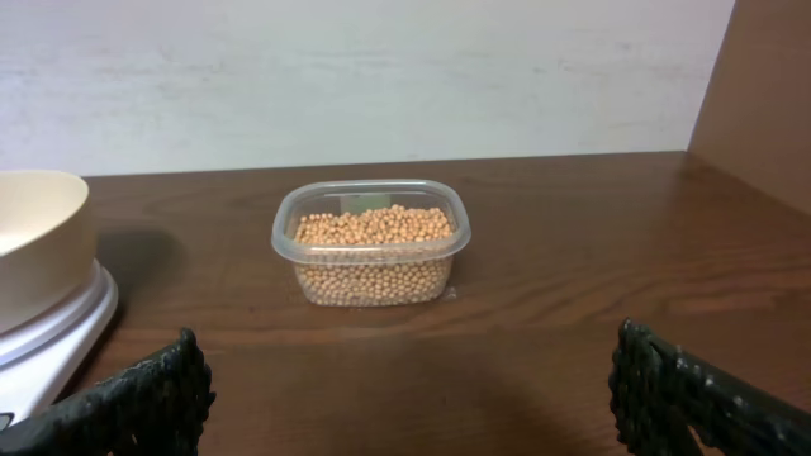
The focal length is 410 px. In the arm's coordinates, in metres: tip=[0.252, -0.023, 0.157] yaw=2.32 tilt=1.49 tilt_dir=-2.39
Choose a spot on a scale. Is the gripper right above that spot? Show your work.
Scale: at (46, 346)
Spot straight below the gripper: below the picture
Offset right in the picture ≈ -0.250 m
Offset up in the picture ≈ 0.138 m
Picture right, in the arm's axes = (cos(yaw), sin(yaw)) = (cos(2.32), sin(2.32)) = (-0.681, 0.732)
Picture up, in the arm's axes = (-sin(yaw), cos(yaw)) = (-0.732, -0.681)
Move = offset right × picture right + offset up × picture up = -0.250 × (-0.681, 0.732) + 0.138 × (-0.732, -0.681) = (0.069, -0.277) m
Goal = tip + move = (0.252, -0.023) + (0.069, -0.277) = (0.321, -0.300) m
Distance to move = √(0.069² + (-0.277)²) = 0.285 m
Lined up (within 0.02 m)? 0.285 ≥ 0.02, so no
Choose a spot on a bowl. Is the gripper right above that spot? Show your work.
Bowl: at (32, 191)
Spot straight below the gripper: below the picture
Offset right in the picture ≈ -0.310 m
Offset up in the picture ≈ 0.241 m
Picture right, in the arm's axes = (cos(yaw), sin(yaw)) = (cos(2.32), sin(2.32)) = (-0.681, 0.732)
Picture up, in the arm's axes = (-sin(yaw), cos(yaw)) = (-0.732, -0.681)
Move = offset right × picture right + offset up × picture up = -0.310 × (-0.681, 0.732) + 0.241 × (-0.732, -0.681) = (0.035, -0.391) m
Goal = tip + move = (0.252, -0.023) + (0.035, -0.391) = (0.287, -0.414) m
Distance to move = √(0.035² + (-0.391)²) = 0.393 m
Lined up (within 0.02 m)? 0.393 ≥ 0.02, so no
